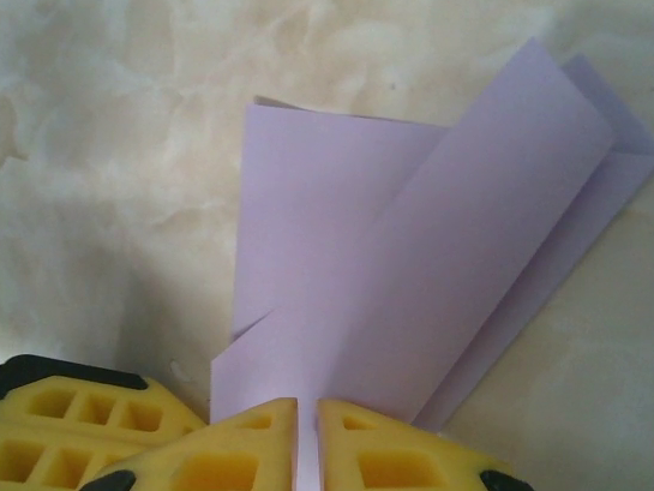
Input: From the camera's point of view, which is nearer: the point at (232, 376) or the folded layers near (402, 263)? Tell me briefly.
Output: The folded layers near (402, 263) is nearer the lens.
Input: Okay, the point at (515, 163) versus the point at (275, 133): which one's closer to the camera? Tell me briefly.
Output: Pretty sure it's the point at (515, 163).
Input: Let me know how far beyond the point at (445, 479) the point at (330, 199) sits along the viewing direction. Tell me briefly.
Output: That's about 3.7 cm.
